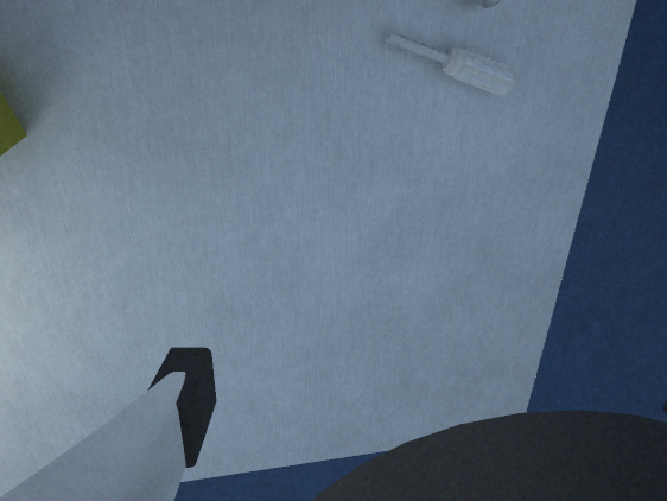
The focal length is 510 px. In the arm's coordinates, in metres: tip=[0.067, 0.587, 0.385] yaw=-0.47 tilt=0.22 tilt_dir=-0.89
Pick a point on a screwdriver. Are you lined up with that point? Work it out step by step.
Screwdriver: at (463, 64)
Where the gripper would land: (287, 114)
Offset right in the picture ≈ 0.128 m
Offset up in the picture ≈ 0.035 m
Picture right, in the arm's axes = (cos(yaw), sin(yaw)) = (cos(-0.47), sin(-0.47)) = (0.892, -0.453)
Picture up, in the arm's axes = (-sin(yaw), cos(yaw)) = (0.453, 0.892)
Move = offset right × picture right + offset up × picture up = 0.128 × (0.892, -0.453) + 0.035 × (0.453, 0.892) = (0.130, -0.027) m
Goal = tip + move = (0.067, 0.587) + (0.130, -0.027) = (0.197, 0.560) m
Distance to move = √(0.130² + (-0.027)²) = 0.133 m
Lined up (within 0.02 m)? 0.133 ≥ 0.02, so no
